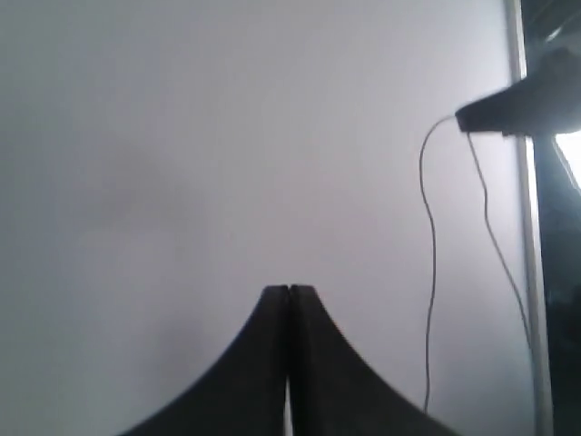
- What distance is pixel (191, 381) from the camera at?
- 67.7 centimeters
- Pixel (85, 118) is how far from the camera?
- 62.7 centimeters
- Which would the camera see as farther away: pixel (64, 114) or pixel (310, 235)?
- Pixel (310, 235)
